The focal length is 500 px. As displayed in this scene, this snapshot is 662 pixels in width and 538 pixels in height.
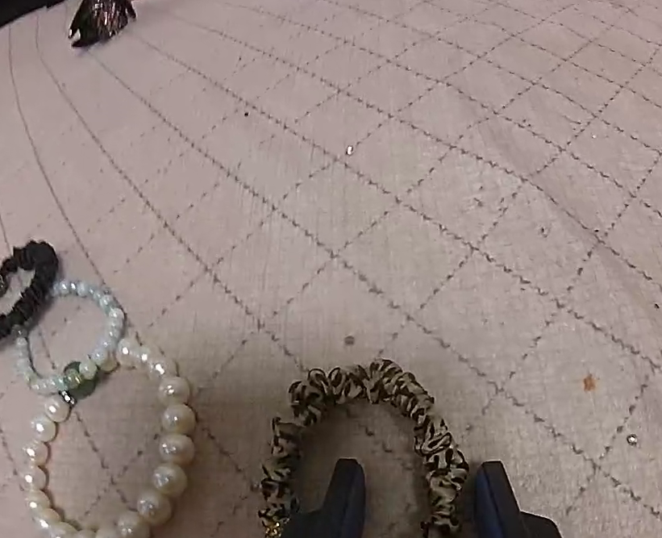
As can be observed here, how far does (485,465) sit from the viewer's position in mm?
106

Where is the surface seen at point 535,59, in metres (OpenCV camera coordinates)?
(0.100, -0.114, 0.227)

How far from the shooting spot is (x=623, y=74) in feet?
0.695

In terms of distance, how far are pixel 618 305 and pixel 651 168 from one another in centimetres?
7.5

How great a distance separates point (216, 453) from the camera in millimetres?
131

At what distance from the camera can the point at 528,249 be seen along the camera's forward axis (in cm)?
15.4

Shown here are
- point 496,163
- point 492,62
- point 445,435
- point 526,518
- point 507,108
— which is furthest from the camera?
point 492,62

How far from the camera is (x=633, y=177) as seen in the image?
16.7 centimetres

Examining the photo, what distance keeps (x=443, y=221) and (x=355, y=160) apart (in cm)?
4.8

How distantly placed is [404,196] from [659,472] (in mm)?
125

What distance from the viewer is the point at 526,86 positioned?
0.693 ft

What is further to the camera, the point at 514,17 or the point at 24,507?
the point at 514,17

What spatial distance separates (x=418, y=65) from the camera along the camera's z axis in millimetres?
234

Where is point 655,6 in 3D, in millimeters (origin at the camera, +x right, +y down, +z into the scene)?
(220, -206, 268)

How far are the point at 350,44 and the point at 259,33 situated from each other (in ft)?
0.227

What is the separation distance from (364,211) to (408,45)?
0.128 metres

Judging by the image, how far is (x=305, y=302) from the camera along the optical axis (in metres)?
0.158

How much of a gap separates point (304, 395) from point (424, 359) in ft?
0.120

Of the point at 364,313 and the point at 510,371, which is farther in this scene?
the point at 364,313

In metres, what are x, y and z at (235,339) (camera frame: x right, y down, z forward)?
(-0.031, 0.021, 0.154)

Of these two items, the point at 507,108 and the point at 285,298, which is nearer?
the point at 285,298

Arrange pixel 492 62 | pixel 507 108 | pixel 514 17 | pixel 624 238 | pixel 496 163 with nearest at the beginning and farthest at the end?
1. pixel 624 238
2. pixel 496 163
3. pixel 507 108
4. pixel 492 62
5. pixel 514 17

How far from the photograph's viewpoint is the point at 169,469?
0.126 meters
